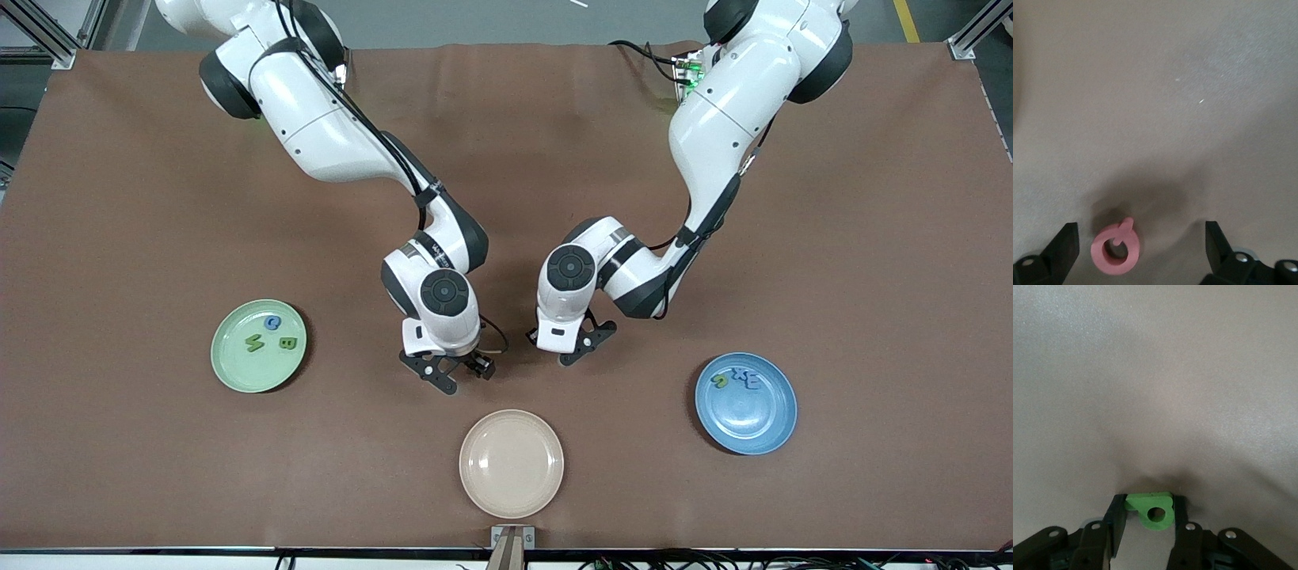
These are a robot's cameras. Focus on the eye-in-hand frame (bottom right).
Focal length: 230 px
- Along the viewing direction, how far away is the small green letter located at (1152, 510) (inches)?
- That's 6.0 in.
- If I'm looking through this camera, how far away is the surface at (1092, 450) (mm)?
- Roughly 152 mm from the viewpoint.
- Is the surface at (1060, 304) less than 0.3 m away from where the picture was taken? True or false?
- true
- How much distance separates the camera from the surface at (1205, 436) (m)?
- Roughly 0.147 m.
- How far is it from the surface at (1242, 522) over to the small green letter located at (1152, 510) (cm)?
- It comes to 6.2 cm.
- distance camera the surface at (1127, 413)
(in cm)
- It's 14.7 cm away.
